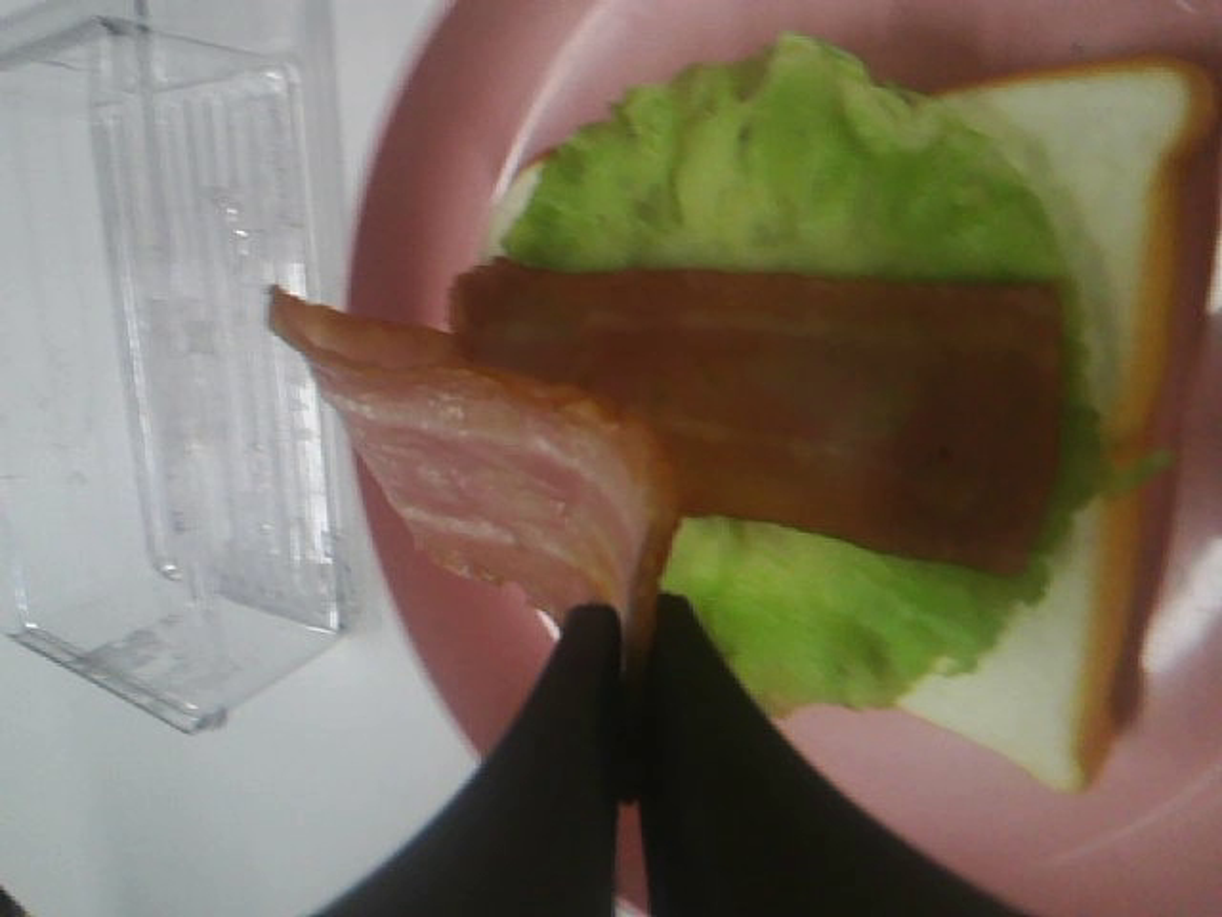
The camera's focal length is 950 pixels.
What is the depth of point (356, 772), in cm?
31.2
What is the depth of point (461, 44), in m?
0.19
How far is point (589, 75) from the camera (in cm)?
19.7
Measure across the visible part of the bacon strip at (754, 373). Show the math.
True span ~ 4.1 cm
Endpoints: (748, 518), (759, 274)
Apparent span = sqrt((759 - 748)**2 + (518 - 274)**2) = 244 px
